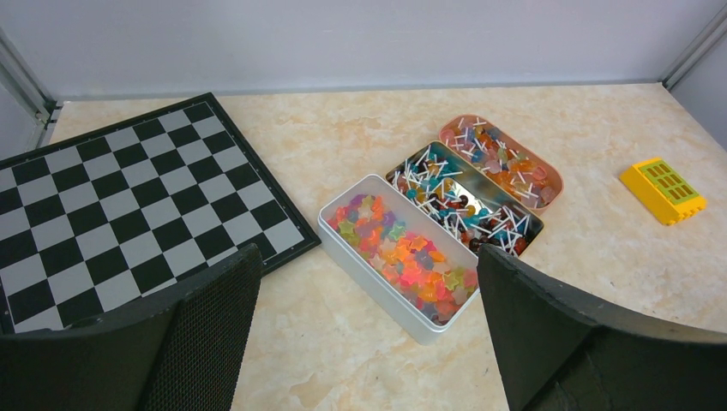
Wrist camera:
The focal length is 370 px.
<question>what is distance of the surface at x=442, y=139 to the camera</question>
<answer>541 mm</answer>
<question>Please compare the surface at x=324, y=26 and the surface at x=384, y=70 and say which is nearer to the camera.</question>
<answer>The surface at x=324, y=26</answer>
<question>Does the surface at x=335, y=151 or the surface at x=608, y=115 sit farther from the camera?</question>
<answer>The surface at x=608, y=115</answer>
<question>what depth is the surface at x=312, y=111 at</question>
<answer>604 mm</answer>
<question>What is the depth value of the surface at x=197, y=323?</question>
<answer>92 mm</answer>
<question>Roughly how far is the surface at x=197, y=323 from the surface at x=335, y=151 in the actual scene?</question>
<answer>482 mm</answer>
